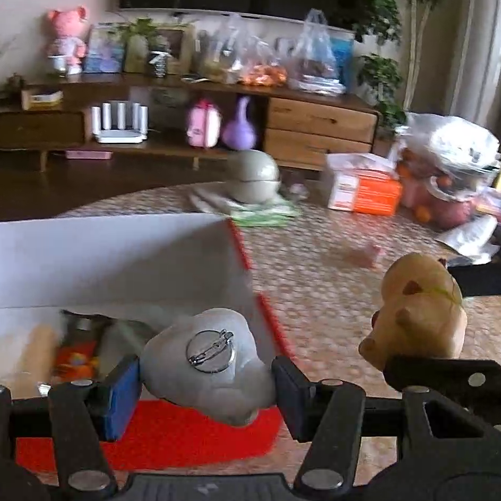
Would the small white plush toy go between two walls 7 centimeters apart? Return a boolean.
true
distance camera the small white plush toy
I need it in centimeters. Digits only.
14.1
